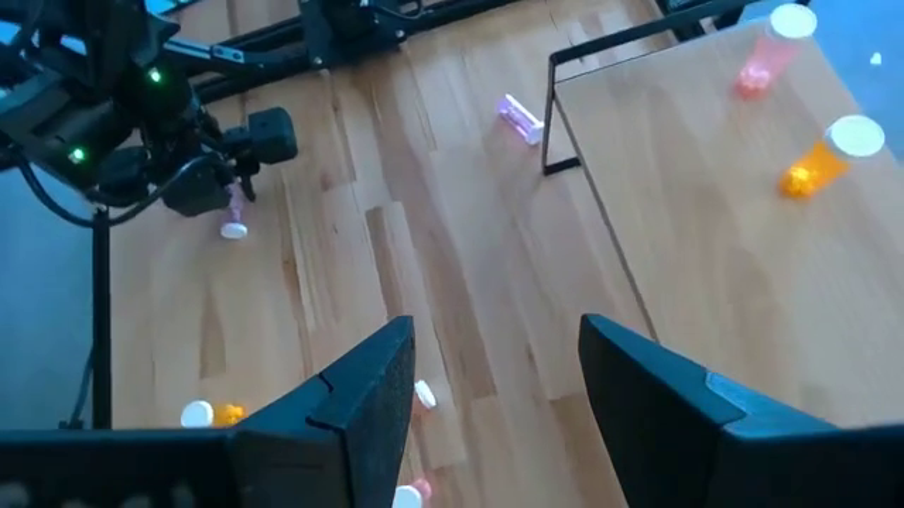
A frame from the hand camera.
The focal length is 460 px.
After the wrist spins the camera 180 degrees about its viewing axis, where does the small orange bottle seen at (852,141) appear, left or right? Left.
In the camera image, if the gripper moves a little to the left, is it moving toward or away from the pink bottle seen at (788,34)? Away from.
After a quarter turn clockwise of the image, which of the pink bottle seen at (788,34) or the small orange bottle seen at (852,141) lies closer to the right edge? The pink bottle.
